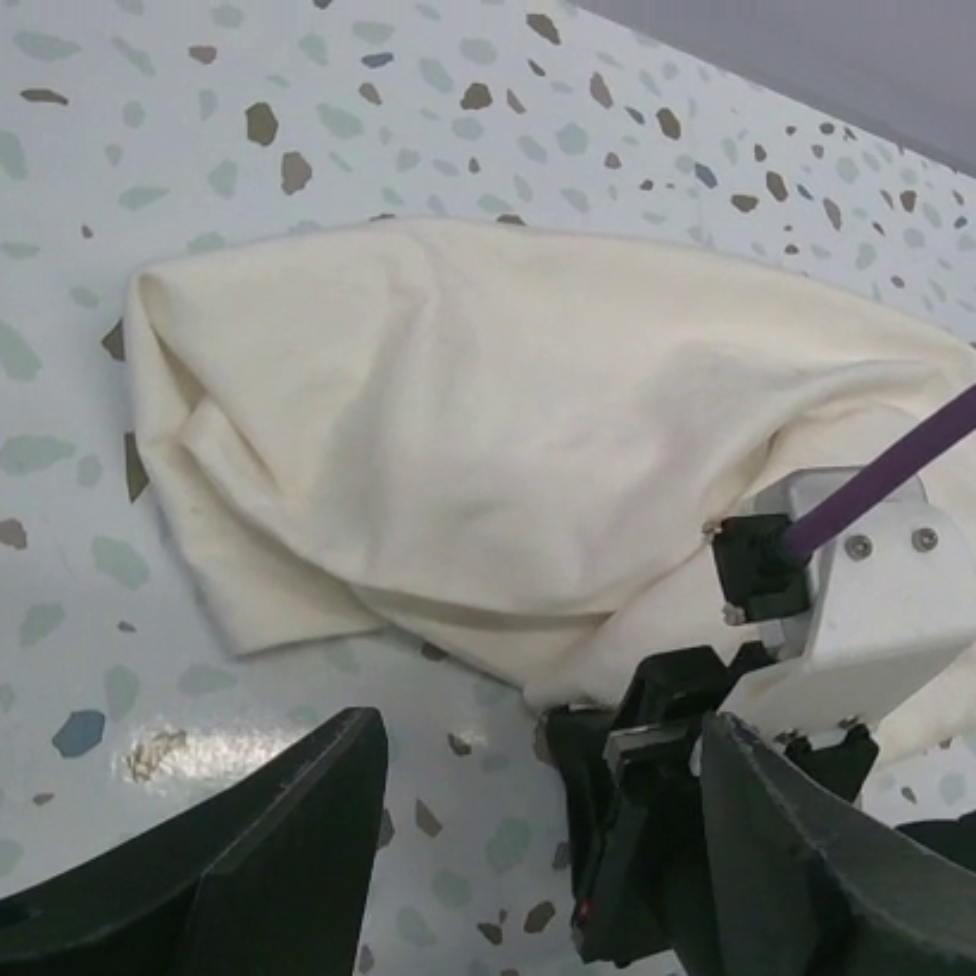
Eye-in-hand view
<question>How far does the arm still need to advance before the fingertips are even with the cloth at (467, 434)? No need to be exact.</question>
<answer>18 centimeters</answer>
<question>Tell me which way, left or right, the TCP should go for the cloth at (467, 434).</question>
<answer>left</answer>
